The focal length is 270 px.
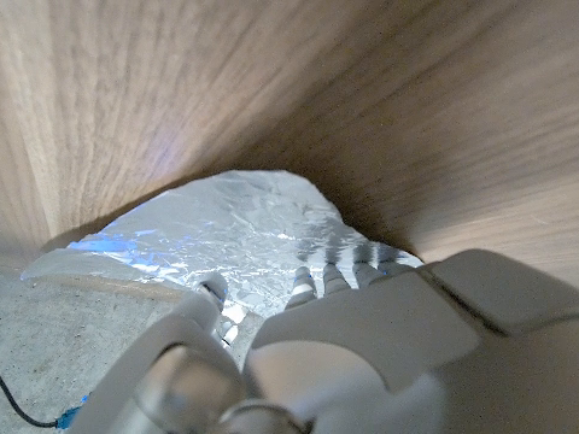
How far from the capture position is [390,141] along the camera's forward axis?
8.3cm

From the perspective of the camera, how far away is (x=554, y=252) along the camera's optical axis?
13.2cm

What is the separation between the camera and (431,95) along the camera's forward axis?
0.068 meters

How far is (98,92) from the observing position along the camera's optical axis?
0.268 feet

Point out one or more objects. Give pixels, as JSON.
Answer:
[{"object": "foil", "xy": [238, 229]}]

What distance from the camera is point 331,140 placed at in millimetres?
86

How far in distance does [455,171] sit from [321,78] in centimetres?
5.6

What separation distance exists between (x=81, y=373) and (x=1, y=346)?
9.32 inches

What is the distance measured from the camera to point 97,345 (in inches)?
38.70

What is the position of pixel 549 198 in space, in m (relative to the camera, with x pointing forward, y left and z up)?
(0.096, -0.094, 0.006)

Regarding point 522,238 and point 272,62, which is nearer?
point 272,62

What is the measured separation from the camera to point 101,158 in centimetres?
11.6

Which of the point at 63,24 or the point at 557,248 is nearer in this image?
the point at 63,24

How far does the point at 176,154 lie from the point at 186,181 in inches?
0.74

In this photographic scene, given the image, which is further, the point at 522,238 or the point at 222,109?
the point at 522,238

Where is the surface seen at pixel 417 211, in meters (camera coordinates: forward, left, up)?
(0.116, -0.056, 0.002)

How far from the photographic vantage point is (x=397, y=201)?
11.2 cm

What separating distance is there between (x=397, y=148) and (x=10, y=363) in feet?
4.157
